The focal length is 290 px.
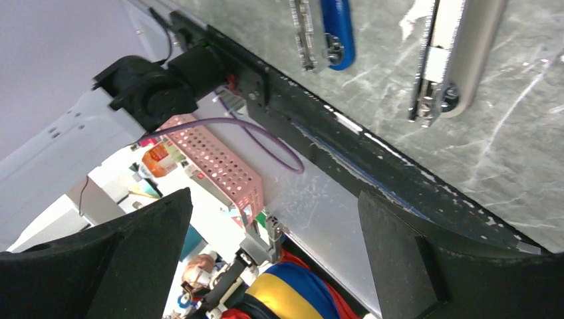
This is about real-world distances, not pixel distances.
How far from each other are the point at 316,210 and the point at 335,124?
249mm

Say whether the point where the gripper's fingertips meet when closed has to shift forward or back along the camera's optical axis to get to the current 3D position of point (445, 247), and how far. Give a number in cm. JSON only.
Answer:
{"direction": "back", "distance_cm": 7.9}

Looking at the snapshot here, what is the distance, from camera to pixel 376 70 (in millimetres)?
233

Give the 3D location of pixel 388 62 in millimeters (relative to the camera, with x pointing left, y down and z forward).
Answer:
(-78, -74, 220)

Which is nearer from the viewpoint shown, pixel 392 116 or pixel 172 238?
pixel 172 238

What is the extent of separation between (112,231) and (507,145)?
9.16 inches

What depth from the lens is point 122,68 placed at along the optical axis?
0.331 meters

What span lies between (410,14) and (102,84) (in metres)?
0.324

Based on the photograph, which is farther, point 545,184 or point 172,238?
point 545,184

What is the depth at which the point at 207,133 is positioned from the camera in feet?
2.160

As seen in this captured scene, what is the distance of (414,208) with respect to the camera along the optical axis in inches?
12.33

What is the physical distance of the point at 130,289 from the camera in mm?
90

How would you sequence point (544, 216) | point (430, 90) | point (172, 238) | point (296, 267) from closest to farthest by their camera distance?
point (172, 238), point (430, 90), point (544, 216), point (296, 267)

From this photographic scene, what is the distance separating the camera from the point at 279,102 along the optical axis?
371mm

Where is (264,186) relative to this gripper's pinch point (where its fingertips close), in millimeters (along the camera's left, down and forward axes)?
(47, 46, 515)

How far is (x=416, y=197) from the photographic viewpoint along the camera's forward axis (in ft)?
0.987

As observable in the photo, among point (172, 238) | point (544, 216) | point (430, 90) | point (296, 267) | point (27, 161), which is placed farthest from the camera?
point (296, 267)

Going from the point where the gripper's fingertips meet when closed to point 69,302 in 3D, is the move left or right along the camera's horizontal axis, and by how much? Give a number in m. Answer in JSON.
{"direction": "left", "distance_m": 0.044}

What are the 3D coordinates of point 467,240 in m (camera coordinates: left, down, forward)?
(-0.050, 0.023, 0.079)

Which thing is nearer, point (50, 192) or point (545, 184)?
point (545, 184)

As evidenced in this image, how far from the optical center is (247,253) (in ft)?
3.309

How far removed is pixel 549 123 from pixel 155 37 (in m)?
0.589

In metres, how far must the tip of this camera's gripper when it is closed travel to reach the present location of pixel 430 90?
0.116

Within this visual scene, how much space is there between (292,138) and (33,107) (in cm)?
52.0

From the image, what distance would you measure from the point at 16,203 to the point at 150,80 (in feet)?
0.594

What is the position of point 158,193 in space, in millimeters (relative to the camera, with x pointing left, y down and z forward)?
(1271, 345, 2841)

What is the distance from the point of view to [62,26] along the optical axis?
0.503 meters
